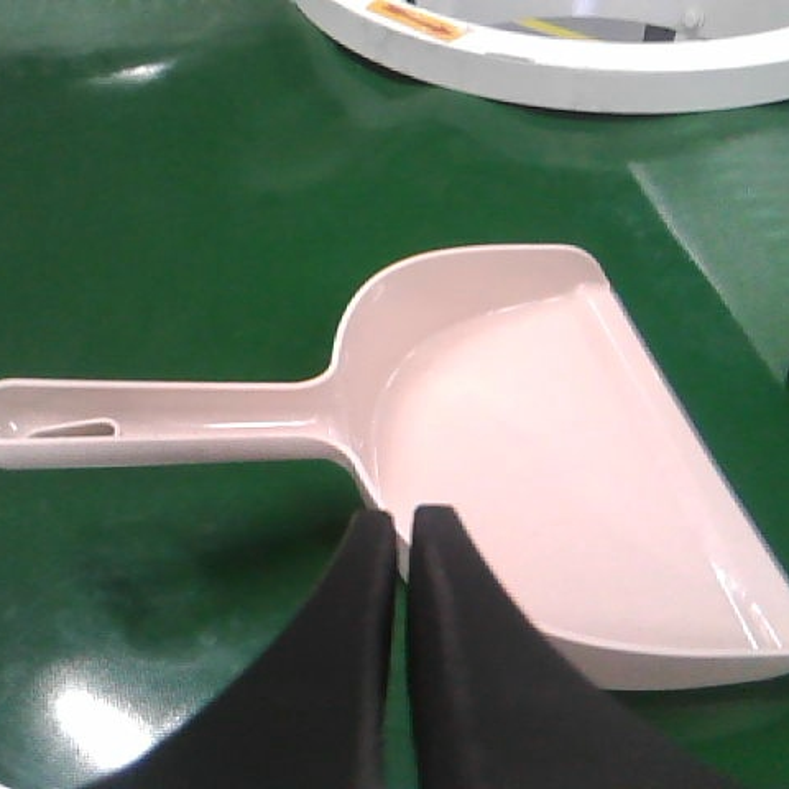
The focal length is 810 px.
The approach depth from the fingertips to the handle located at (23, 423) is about 14.7 cm.
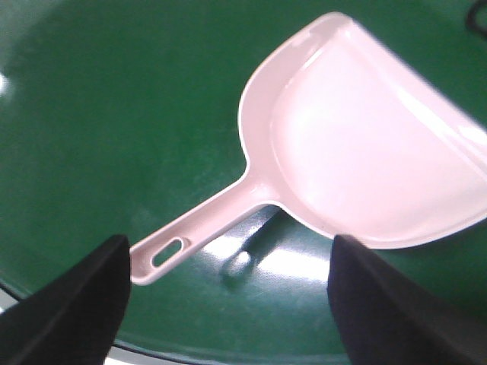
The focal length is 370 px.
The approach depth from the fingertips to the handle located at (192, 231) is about 15.6 cm.
